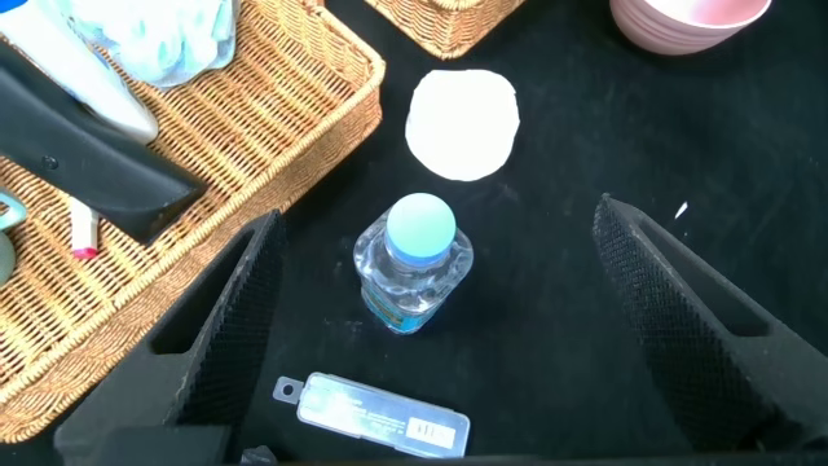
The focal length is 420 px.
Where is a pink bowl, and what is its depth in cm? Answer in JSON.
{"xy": [670, 26], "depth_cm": 38.7}
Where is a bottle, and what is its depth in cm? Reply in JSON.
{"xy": [412, 250], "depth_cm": 18.6}
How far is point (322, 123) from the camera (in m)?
0.31
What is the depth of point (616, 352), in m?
0.34
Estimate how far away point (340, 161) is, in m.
0.38
